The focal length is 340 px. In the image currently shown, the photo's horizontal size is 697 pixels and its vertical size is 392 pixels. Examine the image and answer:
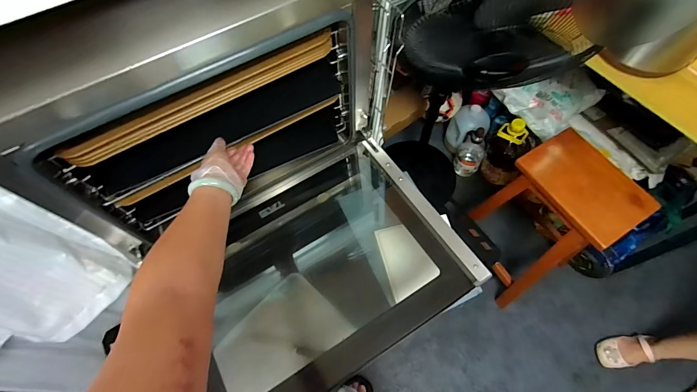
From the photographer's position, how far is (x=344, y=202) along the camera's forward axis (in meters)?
1.06

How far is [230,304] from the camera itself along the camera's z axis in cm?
114.2

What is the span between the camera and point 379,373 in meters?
1.20

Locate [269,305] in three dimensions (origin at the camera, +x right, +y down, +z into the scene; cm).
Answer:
(-22.0, 30.6, 93.7)

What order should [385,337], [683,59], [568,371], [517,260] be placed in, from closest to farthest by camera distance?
1. [385,337]
2. [683,59]
3. [568,371]
4. [517,260]

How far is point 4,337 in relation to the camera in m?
0.70

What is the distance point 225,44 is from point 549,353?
1.52 meters

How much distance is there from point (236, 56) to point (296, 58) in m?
0.13

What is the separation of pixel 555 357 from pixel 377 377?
69.5 cm

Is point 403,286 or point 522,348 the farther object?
point 522,348

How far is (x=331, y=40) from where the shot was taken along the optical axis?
2.015 feet

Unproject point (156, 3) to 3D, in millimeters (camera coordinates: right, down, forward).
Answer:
(-380, -381, 662)

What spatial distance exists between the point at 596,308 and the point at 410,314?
122.5 cm

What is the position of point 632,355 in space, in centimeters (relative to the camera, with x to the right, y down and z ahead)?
(103.7, 58.4, 122.6)

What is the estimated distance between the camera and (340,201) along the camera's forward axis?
1.06 meters

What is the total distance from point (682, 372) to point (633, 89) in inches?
43.36

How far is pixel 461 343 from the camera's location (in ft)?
4.13

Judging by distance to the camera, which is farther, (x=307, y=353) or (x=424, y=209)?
(x=307, y=353)

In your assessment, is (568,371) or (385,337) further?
(568,371)

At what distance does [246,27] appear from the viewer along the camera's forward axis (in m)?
0.79

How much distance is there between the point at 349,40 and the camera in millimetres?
584

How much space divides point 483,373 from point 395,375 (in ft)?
1.08

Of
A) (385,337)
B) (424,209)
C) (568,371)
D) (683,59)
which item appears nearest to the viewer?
(385,337)
